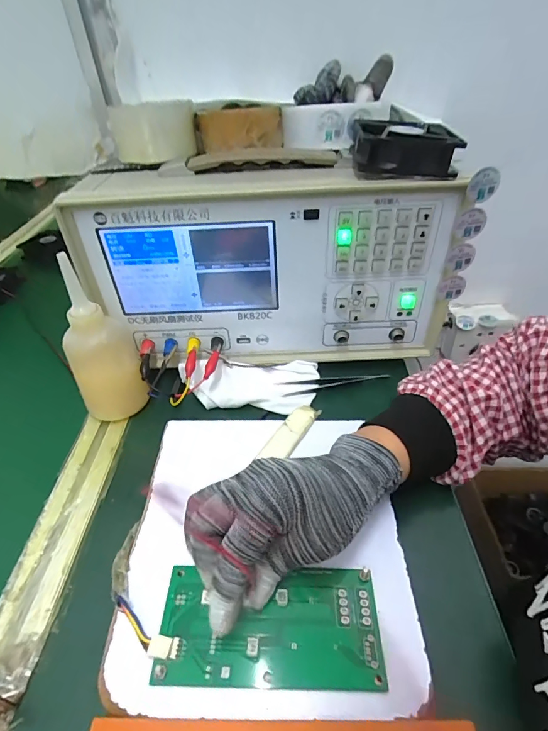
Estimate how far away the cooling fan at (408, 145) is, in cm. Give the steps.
Opposite edges: (353, 142), (466, 147)
Real size across the view ≈ 9.6 cm
Apparent size = √((466 − 353)² + (147 − 142)²) = 113 px
Focal length ≈ 390 px
Distance from the camera = focal length × real size / apparent size = 390 × 9.6 / 113 = 33.1 cm
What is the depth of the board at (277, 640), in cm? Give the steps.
Opposite edges: (160, 628), (380, 634)
Real size across the view ≈ 13.7 cm
Apparent size = √((380 − 160)² + (634 − 628)²) = 220 px
Distance from the camera = focal length × real size / apparent size = 390 × 13.7 / 220 = 24.3 cm
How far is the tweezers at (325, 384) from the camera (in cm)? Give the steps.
Opposite edges: (279, 386), (386, 374)
Real size across the view ≈ 11.3 cm
Apparent size = √((386 − 279)² + (386 − 374)²) = 108 px
Distance from the camera = focal length × real size / apparent size = 390 × 11.3 / 108 = 40.8 cm
